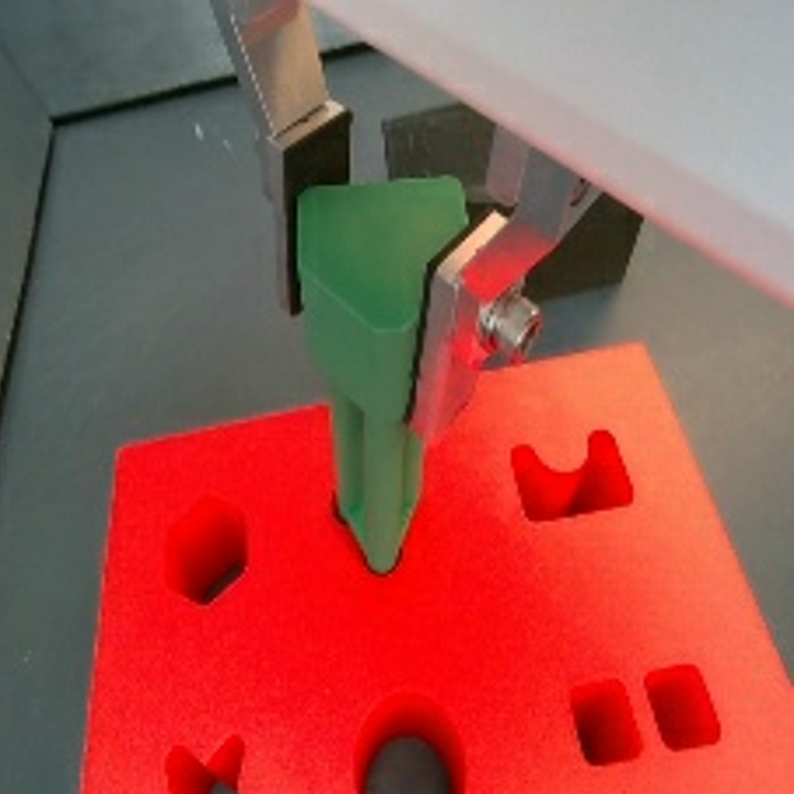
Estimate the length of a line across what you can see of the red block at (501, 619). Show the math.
Real size ≈ 22.8 cm
Edge pixels: (103, 619), (760, 619)
Size in the image = 760 - 103 = 657 px
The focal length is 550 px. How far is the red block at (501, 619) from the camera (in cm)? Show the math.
Distance = focal length * real size / size in the image = 550 * 22.8 / 657 = 19.1 cm
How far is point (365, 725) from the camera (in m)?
0.181
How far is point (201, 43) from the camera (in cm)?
42.8
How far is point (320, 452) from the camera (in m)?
0.224
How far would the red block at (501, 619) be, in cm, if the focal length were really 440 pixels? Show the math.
Distance = focal length * real size / size in the image = 440 * 22.8 / 657 = 15.3 cm
